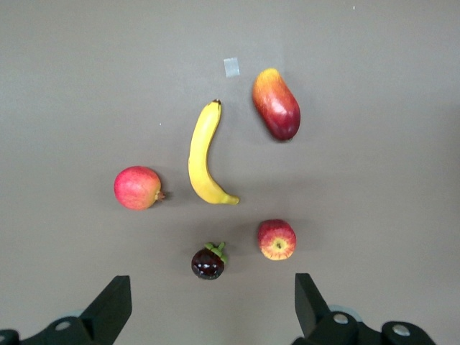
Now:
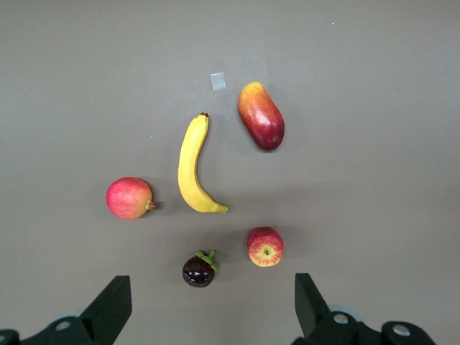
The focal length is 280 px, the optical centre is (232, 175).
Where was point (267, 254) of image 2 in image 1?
[280, 247]
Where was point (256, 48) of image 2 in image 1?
[273, 32]
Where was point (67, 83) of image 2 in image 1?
[73, 67]
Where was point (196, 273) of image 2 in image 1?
[206, 265]
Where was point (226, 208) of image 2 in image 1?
[237, 200]
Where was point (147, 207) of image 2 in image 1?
[156, 197]
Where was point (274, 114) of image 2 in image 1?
[290, 103]
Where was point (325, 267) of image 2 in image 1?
[337, 261]
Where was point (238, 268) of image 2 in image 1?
[248, 260]
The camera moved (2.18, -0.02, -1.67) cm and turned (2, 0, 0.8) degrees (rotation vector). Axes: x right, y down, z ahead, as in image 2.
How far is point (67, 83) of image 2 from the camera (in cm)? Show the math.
In image 1: (73, 67)
Lens distortion: small
Corrected for the turn = (73, 67) rotated by (-2, 0, -0.8) degrees = (74, 80)
Parallax in x = 74 − 67 = 7 px, too small to triangulate
Estimated depth ≈ 51.0 cm
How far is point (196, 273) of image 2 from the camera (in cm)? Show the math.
In image 1: (206, 265)
Lens distortion: small
Corrected for the turn = (206, 265) rotated by (-2, 0, -0.8) degrees = (207, 276)
Parallax in x = 207 − 196 = 11 px
Pixels from centre = 207 − 232 = -25 px
Depth = (focal length × move right − pixels from centre × move ahead) ÷ parallax = (280 × 2.18 − (-25) × (-1.67)) ÷ 11 = (610.4 − 41.75) ÷ 11 = 568.65 ÷ 11 = 51.7 cm
